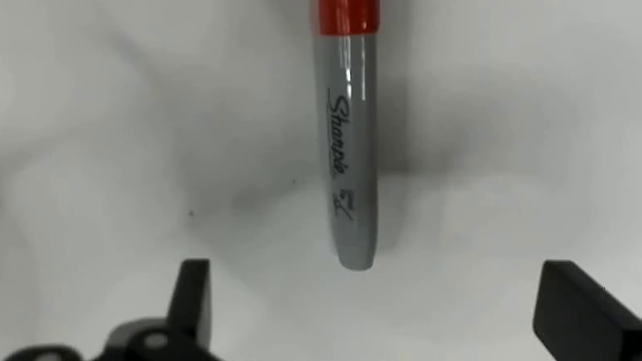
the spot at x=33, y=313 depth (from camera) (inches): 9.6
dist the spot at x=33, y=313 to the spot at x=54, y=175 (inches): 2.5
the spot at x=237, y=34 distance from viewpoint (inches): 8.5
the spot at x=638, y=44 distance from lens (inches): 8.8
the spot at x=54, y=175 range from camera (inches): 9.0
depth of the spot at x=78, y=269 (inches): 9.4
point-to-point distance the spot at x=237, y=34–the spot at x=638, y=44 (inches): 5.4
